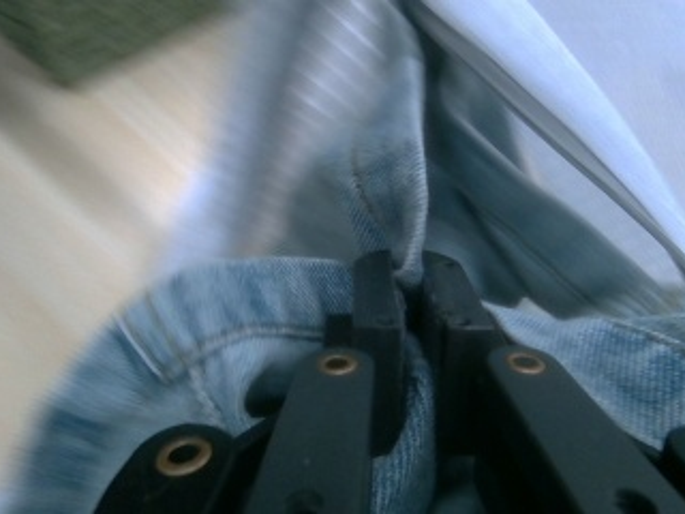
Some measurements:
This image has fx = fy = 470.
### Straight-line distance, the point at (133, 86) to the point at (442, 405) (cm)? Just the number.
23.8

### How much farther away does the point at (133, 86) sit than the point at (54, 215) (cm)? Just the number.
3.9

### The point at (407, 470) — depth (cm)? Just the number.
7.2

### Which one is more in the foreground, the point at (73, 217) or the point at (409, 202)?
point at (409, 202)

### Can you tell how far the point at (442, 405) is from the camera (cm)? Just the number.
7.6

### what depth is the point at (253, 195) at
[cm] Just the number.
22.3

